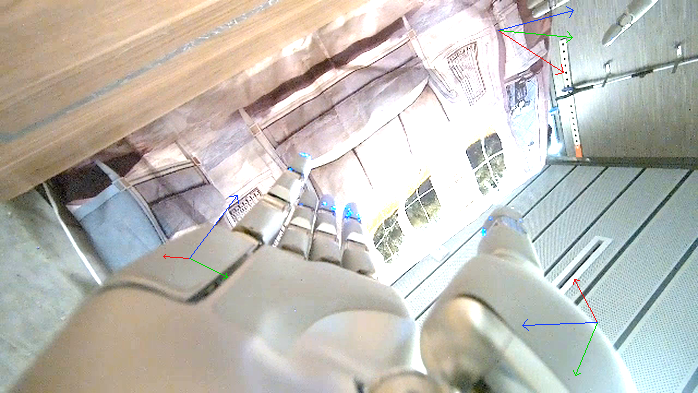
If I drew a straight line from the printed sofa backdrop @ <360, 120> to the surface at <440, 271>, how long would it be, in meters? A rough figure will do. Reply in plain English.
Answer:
It comes to 1.5 m.
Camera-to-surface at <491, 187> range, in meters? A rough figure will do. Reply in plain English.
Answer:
I'd estimate 1.0 m.
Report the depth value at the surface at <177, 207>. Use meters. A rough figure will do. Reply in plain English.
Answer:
Close to 0.6 m.
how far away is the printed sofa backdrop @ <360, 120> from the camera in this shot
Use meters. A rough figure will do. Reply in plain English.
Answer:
0.7 m or so.
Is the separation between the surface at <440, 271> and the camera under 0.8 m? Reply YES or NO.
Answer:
NO
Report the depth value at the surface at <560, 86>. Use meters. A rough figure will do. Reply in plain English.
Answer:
1.9 m or so.
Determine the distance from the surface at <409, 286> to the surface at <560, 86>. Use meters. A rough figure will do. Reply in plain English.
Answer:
Best guess: 1.8 m.
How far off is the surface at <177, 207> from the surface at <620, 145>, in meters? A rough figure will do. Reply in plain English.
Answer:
About 2.6 m.
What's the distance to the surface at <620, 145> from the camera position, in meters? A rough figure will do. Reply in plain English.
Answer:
Somewhere near 1.7 m.
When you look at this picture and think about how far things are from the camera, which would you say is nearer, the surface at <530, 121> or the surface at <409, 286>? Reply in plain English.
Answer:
The surface at <530, 121> is nearer the lens.
